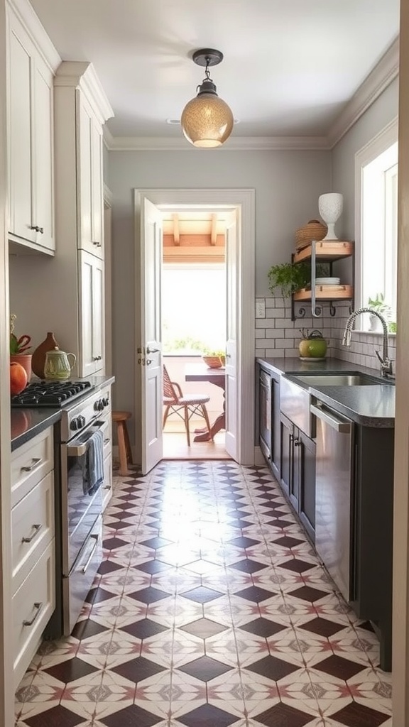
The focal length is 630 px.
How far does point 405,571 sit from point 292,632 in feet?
4.80

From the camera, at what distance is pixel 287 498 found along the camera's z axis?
3842 mm

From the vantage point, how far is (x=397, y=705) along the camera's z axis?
44.6 inches

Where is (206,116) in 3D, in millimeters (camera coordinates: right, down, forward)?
(13, -1297, 3293)

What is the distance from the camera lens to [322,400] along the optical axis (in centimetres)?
272

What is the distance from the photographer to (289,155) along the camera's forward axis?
516 centimetres

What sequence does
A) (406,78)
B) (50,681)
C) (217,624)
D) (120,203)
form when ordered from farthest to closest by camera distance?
(120,203) → (217,624) → (50,681) → (406,78)

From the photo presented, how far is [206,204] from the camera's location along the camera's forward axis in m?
5.14

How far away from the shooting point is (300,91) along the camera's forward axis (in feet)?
13.2

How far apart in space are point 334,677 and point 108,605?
1004mm

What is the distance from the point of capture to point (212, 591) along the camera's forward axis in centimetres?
279

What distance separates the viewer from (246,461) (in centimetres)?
526

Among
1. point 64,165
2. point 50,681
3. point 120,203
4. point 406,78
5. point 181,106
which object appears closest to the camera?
point 406,78

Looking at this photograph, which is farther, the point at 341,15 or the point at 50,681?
the point at 341,15

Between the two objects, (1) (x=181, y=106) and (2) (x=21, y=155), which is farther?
(1) (x=181, y=106)

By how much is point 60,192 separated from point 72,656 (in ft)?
7.79

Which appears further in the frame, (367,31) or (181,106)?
(181,106)

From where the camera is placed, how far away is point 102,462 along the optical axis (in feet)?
9.80

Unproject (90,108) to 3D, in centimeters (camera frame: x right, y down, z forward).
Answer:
(-69, -155, 381)

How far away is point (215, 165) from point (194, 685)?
4098mm

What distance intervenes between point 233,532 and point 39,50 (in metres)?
2.76

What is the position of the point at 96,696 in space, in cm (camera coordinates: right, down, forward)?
(-34, 105, 197)

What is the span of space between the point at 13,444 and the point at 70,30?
2403 mm
